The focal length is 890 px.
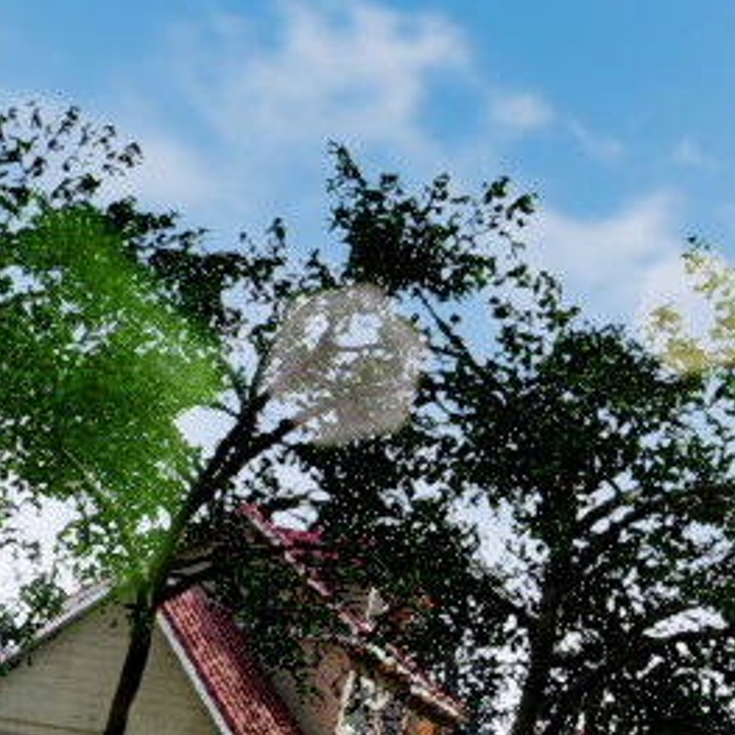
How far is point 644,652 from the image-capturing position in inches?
467

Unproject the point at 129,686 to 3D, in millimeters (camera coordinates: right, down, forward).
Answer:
(-4211, 6032, 18403)

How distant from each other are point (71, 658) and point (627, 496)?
13.5 meters

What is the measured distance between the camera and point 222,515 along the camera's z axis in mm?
21361

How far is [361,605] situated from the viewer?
26.3m

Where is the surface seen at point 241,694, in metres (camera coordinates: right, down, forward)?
(-2.63, 7.63, 22.14)

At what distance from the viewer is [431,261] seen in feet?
51.2

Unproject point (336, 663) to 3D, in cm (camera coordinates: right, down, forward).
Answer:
(-54, 809, 2531)

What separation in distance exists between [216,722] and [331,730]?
5375 millimetres

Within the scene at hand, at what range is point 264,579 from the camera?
16.6m

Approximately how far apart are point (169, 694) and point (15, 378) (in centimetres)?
963

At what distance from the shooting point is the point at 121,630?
21964 mm

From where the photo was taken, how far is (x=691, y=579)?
69.3ft

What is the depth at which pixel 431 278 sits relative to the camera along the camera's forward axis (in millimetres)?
15742

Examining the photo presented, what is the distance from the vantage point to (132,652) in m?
18.5
